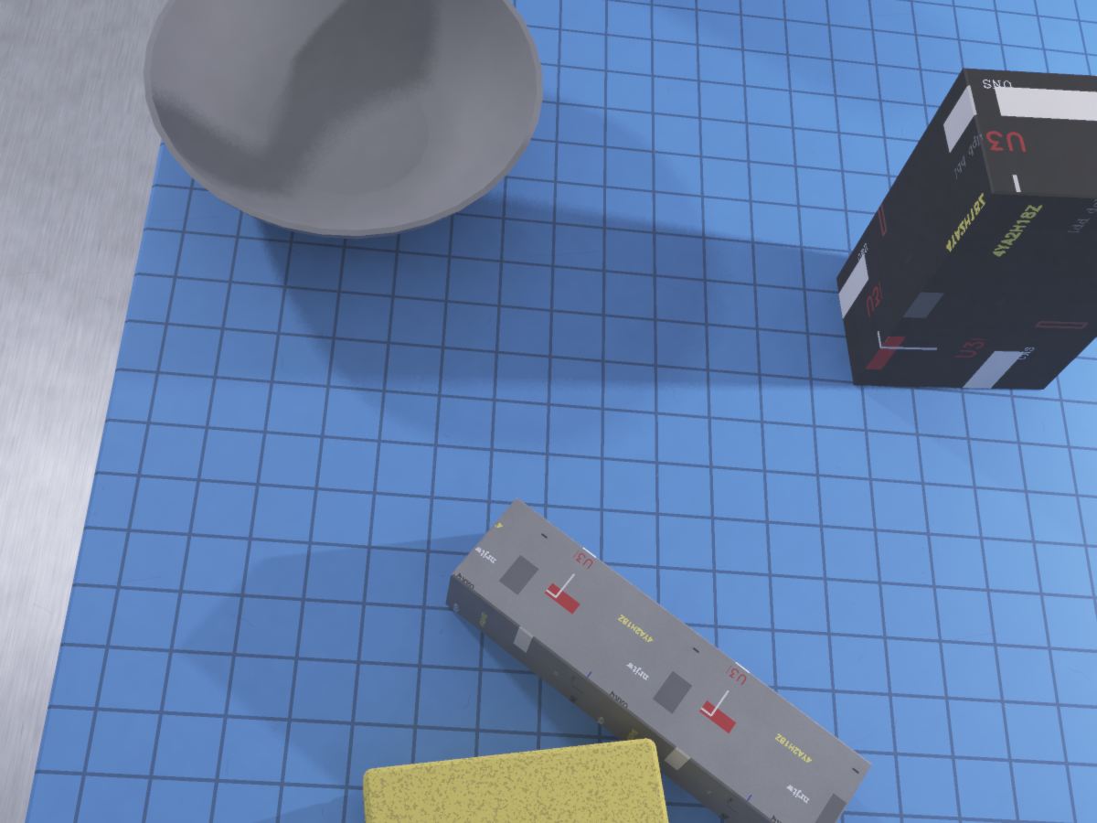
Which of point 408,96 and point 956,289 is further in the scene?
point 408,96

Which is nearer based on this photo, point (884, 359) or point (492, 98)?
point (884, 359)

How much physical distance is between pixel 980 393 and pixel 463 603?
0.905 feet

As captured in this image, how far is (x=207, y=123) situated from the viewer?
0.622 meters

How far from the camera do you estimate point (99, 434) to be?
4.658 ft

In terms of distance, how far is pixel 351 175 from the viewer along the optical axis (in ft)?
2.085

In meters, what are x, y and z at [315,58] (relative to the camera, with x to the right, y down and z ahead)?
(-0.118, -0.179, 0.663)

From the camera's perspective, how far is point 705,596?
56.6 cm

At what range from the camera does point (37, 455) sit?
1.400 metres

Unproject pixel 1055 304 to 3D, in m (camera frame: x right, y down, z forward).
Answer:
(0.217, -0.046, 0.561)

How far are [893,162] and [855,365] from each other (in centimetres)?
13.3

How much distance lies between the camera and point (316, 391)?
0.586 metres

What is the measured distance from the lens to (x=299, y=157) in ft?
2.087

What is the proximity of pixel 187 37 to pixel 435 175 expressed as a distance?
133 mm

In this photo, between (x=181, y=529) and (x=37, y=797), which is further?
(x=181, y=529)

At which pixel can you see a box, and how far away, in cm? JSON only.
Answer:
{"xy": [983, 241], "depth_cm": 51.4}

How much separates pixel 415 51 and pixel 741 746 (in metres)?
0.381

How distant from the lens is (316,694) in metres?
0.526
